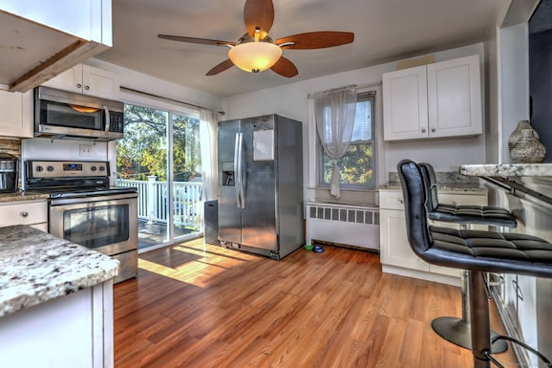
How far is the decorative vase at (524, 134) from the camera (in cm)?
175.7
